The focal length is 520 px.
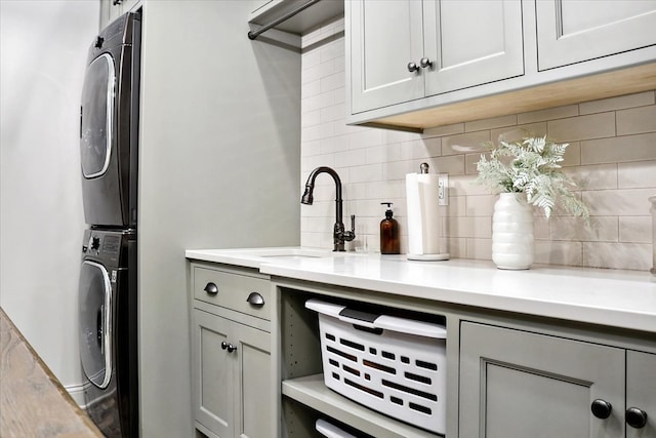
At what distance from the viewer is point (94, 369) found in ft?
8.39

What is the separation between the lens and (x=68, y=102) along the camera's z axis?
9.85ft

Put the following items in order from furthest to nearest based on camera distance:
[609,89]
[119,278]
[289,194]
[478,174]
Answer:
[289,194]
[119,278]
[478,174]
[609,89]

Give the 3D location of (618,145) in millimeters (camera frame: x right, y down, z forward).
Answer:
(857, -218, 1533)

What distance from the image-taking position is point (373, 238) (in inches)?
94.2

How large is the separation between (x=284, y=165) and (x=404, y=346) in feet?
5.26

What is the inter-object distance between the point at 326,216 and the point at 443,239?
81 cm

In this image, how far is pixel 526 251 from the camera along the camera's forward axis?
1536mm

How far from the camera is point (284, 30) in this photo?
2.80 metres

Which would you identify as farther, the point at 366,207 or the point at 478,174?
the point at 366,207

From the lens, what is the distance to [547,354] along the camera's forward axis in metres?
1.02

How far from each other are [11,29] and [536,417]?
317 centimetres

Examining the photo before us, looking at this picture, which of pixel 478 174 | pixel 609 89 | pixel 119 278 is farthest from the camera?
pixel 119 278

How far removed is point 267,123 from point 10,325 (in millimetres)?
2133

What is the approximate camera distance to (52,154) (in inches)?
116

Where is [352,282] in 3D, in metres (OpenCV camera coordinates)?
(0.07, 0.18, 1.44)

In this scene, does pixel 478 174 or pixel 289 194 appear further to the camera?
pixel 289 194

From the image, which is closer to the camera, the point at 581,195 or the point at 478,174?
the point at 581,195

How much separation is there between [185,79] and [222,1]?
462 millimetres

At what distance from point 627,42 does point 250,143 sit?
1850 mm

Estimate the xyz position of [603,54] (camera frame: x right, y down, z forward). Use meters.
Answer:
(0.65, -0.39, 1.23)

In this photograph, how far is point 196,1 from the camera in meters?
2.49

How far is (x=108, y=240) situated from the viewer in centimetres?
246
